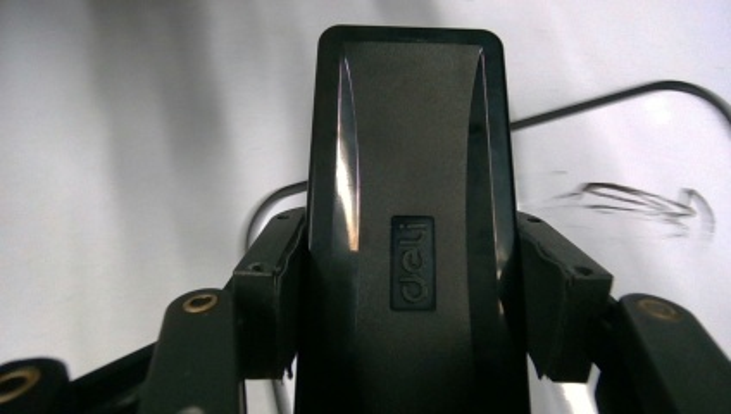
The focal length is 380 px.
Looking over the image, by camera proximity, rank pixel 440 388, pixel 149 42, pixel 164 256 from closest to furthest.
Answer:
1. pixel 440 388
2. pixel 164 256
3. pixel 149 42

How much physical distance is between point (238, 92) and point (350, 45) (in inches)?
2.40

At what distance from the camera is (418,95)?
0.084 metres

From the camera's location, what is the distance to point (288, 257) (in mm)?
68

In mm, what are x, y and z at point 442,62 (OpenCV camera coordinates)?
(18, -33, 86)

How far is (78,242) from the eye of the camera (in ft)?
0.391

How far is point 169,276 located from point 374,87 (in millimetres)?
85

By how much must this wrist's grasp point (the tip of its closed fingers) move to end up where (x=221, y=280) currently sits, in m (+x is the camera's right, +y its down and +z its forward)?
(-0.053, 0.016, 0.002)

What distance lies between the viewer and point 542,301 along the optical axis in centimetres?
6.8

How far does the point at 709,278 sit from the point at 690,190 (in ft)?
0.089

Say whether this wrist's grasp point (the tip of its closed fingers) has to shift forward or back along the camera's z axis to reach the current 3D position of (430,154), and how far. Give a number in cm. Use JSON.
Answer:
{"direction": "back", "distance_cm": 3.1}

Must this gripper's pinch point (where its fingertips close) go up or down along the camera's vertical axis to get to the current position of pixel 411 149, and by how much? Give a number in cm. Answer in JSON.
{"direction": "up", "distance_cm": 1.9}

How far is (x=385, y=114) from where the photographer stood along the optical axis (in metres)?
0.083

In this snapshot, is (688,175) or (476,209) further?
(688,175)

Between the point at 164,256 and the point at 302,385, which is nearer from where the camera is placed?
the point at 302,385

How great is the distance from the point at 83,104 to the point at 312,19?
8.7 cm

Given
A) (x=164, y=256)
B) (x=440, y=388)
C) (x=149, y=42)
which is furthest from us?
(x=149, y=42)

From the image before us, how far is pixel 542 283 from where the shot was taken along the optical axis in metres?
0.068

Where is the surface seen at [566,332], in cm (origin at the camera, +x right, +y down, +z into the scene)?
(3.4, 2.1, 6.3)

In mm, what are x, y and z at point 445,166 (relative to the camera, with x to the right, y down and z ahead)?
(17, -9, 80)

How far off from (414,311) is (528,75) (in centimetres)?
10.0

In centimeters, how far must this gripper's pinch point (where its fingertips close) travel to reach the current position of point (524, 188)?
4.4

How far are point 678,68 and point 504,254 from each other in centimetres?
11.6

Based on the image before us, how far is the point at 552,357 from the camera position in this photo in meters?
0.065

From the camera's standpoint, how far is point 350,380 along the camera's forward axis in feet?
0.232

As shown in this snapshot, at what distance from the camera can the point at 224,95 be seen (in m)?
0.131

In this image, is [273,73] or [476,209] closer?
[476,209]
